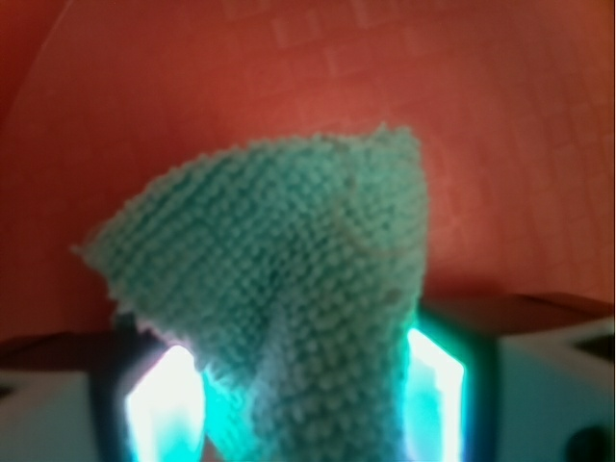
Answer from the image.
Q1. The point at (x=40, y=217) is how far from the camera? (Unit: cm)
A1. 6.0 centimeters

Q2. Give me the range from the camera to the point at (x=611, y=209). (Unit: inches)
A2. 2.4 inches

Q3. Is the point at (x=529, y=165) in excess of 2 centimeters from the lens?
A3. yes

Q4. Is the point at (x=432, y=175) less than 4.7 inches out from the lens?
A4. yes

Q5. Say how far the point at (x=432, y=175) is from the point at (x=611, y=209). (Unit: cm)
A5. 4.3 centimeters

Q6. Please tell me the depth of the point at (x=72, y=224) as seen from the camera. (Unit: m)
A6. 0.060 meters

